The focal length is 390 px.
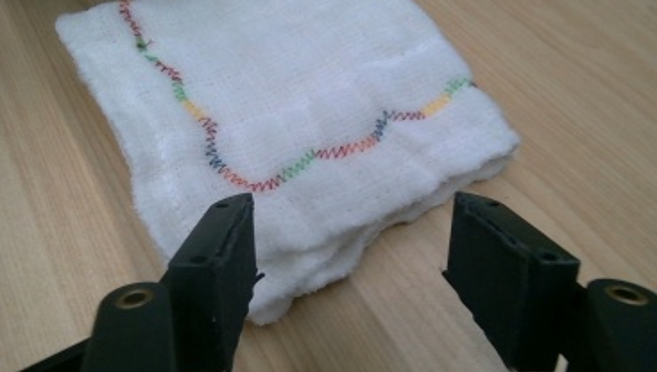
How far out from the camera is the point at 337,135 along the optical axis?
140 mm

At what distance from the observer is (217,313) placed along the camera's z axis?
0.07 m

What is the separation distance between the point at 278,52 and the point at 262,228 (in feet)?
0.24

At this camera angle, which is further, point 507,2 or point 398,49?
point 507,2

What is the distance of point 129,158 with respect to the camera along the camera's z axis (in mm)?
132

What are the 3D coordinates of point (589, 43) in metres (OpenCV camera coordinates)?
(0.143, -0.078, 0.217)

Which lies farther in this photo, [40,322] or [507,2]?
[507,2]

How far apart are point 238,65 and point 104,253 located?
0.09m

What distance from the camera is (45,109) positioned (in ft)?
0.52

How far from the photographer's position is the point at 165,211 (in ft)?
0.40

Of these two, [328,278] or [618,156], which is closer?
[328,278]

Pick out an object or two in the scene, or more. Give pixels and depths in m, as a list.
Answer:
- cloth (299,93): 0.147 m

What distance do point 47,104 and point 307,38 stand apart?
113mm

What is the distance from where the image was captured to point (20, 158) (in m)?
0.15

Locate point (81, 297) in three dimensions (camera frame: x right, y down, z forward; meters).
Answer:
(-0.082, 0.037, 0.125)

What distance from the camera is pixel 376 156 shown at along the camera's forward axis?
0.14m

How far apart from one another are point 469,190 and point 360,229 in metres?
0.06

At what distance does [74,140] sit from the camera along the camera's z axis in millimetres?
154
